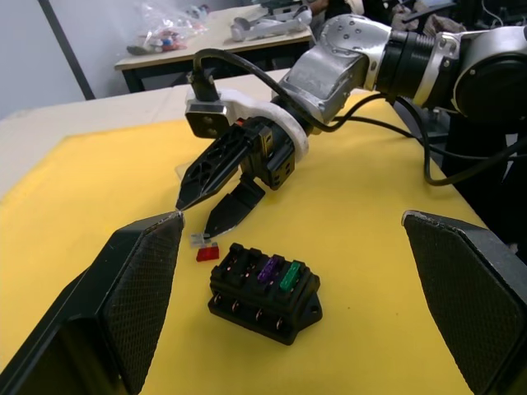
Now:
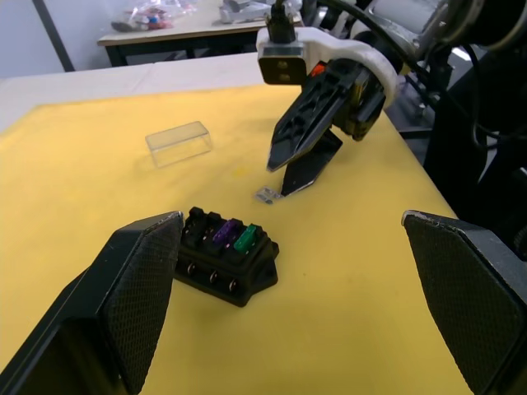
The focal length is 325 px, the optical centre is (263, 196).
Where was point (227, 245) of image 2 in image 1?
[271, 282]
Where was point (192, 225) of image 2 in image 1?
[233, 262]
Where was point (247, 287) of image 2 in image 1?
[294, 325]
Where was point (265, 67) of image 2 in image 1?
moved
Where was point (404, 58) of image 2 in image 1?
moved
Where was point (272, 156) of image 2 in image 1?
moved
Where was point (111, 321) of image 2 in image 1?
on the gripper
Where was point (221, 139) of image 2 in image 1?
hidden
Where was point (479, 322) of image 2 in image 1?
on the gripper
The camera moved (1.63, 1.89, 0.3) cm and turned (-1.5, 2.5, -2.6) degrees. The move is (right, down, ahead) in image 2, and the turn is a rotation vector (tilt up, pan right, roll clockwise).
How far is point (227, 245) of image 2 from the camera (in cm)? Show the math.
In image 1: (271, 282)
Lens distortion: small
Without the rotation = (271, 282) rotated by (1.5, -2.5, 2.6) degrees = (253, 273)
Parallax in y = 273 − 245 = 28 px
Pixels from centre = 273 − 196 = 77 px
Depth = (focal length × move down − pixels from centre × move ahead) / parallax = (325 × 1.89 − 77 × 0.3) / 28 = (614.25 − 23.1) / 28 = 591.15 / 28 = 21.1 cm
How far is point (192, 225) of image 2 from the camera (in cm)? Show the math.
In image 1: (233, 262)
Lens distortion: small
Without the rotation = (233, 262) rotated by (1.5, -2.5, 2.6) degrees = (216, 252)
Parallax in y = 252 − 225 = 27 px
Pixels from centre = 252 − 196 = 56 px
Depth = (focal length × move down − pixels from centre × move ahead) / parallax = (325 × 1.89 − 56 × 0.3) / 27 = (614.25 − 16.8) / 27 = 597.45 / 27 = 22.1 cm
